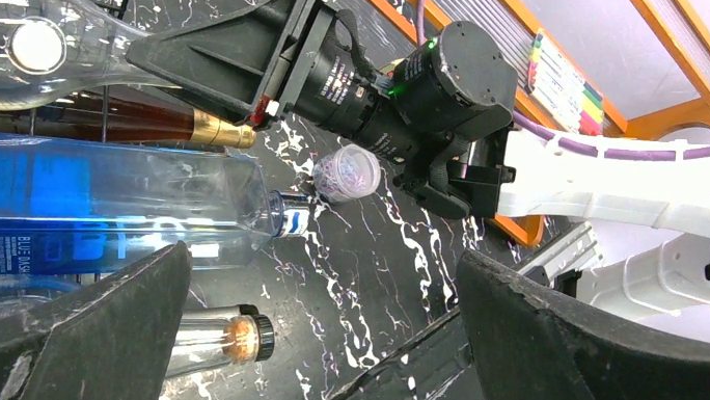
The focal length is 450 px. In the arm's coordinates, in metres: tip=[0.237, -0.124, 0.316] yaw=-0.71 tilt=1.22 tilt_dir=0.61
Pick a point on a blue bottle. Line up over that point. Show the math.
Blue bottle: at (50, 212)
Going straight down, the gripper lands at: (128, 291)
Gap right in the image ≈ -0.074 m
Gap up in the image ≈ 0.028 m
Image right, in the arm's axes = (cos(yaw), sin(yaw)) = (cos(-0.71), sin(-0.71)) = (0.758, -0.652)
Image up, in the arm's axes = (-sin(yaw), cos(yaw)) = (0.652, 0.758)
Move = gap right × image right + gap up × image up = -0.074 × (0.758, -0.652) + 0.028 × (0.652, 0.758) = (-0.038, 0.069) m
Target = tip + move = (0.237, -0.124) + (-0.038, 0.069) = (0.199, -0.055) m
Length of the move = √((-0.038)² + 0.069²) = 0.079 m
Lined up to begin with (within 0.02 m)? 0.079 ≥ 0.02, so no
